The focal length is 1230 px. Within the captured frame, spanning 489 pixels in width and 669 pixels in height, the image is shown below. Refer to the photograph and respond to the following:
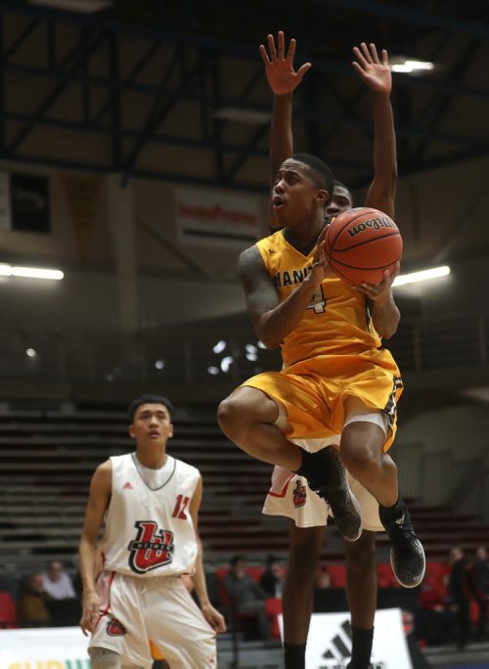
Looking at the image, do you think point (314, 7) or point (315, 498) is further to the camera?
point (314, 7)

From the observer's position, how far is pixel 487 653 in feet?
43.2

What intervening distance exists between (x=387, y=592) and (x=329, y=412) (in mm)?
6922

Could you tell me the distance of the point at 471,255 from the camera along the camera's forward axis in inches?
937

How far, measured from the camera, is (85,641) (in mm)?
8883

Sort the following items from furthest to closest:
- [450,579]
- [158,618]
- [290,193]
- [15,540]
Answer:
[15,540]
[450,579]
[158,618]
[290,193]

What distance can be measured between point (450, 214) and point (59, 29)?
8314 millimetres

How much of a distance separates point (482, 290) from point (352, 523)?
18.9 metres

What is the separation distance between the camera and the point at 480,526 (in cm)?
2098

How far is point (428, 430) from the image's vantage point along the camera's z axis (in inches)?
945

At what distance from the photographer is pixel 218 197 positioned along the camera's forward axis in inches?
975

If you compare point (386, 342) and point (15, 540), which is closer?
point (15, 540)

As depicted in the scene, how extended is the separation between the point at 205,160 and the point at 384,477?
20.6 m

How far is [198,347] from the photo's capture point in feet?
76.5

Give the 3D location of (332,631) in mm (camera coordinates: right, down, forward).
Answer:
(656, 2226, 9203)

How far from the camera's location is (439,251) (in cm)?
2422

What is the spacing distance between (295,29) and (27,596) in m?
10.9

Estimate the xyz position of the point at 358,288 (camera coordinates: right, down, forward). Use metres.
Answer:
(0.47, -0.19, 5.06)

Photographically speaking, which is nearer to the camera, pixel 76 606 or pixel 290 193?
pixel 290 193

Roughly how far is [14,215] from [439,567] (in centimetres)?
1035

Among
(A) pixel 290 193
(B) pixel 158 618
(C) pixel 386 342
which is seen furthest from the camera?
(C) pixel 386 342

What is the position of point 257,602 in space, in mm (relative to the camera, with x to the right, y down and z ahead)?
(141, 2859, 13070)

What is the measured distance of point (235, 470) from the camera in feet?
70.9
